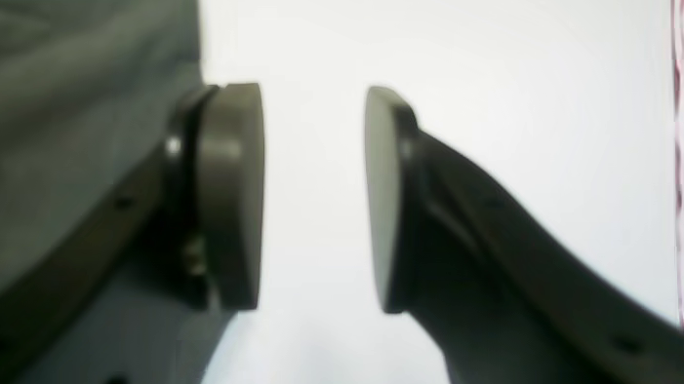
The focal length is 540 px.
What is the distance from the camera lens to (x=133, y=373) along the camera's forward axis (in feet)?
0.248

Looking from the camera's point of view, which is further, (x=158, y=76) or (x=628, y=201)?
(x=628, y=201)

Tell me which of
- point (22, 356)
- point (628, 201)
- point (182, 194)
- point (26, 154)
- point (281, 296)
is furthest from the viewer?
point (628, 201)

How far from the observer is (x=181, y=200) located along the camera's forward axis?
87 mm

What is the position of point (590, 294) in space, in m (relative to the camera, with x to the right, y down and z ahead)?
(0.030, 0.012, 0.067)

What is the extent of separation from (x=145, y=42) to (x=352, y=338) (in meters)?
0.150

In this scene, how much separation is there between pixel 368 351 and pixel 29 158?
0.160 meters

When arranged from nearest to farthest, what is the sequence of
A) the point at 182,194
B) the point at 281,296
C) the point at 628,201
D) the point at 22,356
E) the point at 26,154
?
1. the point at 22,356
2. the point at 182,194
3. the point at 26,154
4. the point at 281,296
5. the point at 628,201

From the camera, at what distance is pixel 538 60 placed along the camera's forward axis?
1.110 ft

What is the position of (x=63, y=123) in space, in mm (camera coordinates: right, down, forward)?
(-91, -22, 167)

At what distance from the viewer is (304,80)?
23.3cm

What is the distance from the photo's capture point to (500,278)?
0.231 feet

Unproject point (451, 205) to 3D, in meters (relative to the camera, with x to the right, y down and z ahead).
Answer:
(0.016, 0.002, 0.084)

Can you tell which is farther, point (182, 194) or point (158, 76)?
point (158, 76)

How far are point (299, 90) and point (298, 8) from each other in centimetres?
3.8

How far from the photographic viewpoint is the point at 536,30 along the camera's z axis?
0.340 metres

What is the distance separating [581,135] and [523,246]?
314mm

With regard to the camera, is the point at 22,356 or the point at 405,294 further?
the point at 405,294

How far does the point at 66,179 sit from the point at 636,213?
0.367m

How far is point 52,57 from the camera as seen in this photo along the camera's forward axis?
0.553 feet

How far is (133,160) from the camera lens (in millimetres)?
181

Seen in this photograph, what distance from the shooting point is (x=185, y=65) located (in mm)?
198
